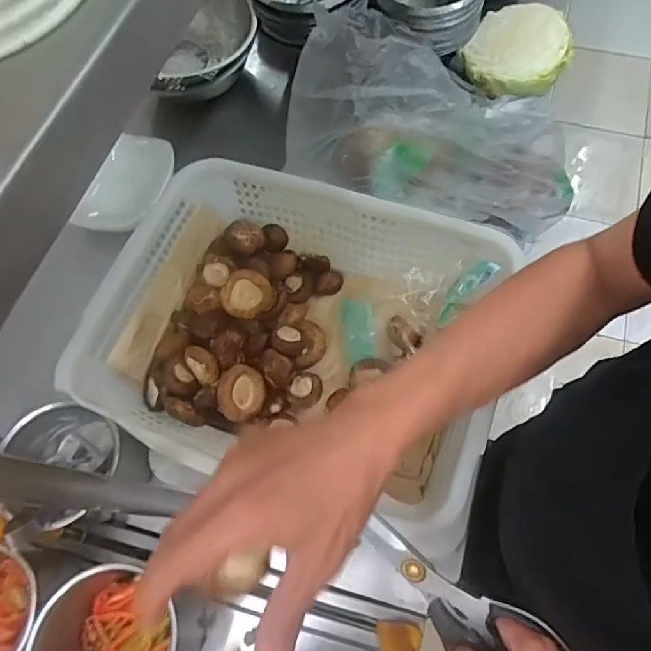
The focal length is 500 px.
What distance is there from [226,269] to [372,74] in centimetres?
26.3

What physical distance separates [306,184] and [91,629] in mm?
487

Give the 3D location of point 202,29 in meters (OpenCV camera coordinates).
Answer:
(-0.183, -0.453, 0.789)

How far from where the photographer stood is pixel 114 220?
71.3cm

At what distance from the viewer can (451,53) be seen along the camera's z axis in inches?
27.35

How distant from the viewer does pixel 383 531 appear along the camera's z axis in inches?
14.17

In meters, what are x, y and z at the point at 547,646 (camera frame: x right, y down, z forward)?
(0.146, 0.210, 0.313)

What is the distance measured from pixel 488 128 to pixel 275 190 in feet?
0.842

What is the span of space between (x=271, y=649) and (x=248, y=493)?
0.241ft

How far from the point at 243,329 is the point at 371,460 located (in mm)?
318

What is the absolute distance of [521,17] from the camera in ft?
2.225

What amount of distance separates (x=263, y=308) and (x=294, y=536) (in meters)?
0.323

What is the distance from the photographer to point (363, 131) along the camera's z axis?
0.531 m

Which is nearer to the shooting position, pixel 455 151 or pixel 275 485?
pixel 275 485

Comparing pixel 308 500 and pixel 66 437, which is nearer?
pixel 308 500

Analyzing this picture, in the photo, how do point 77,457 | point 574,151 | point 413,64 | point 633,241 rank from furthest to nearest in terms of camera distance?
point 574,151 → point 77,457 → point 413,64 → point 633,241

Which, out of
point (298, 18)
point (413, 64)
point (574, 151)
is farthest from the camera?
point (574, 151)

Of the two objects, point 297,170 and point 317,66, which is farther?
point 297,170

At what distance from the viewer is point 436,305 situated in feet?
1.773

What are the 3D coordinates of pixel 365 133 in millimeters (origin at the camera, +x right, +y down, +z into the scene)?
(45, -206, 533)

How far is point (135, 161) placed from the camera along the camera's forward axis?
0.714 meters

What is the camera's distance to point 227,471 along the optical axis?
270mm

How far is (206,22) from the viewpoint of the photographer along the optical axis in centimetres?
78.4
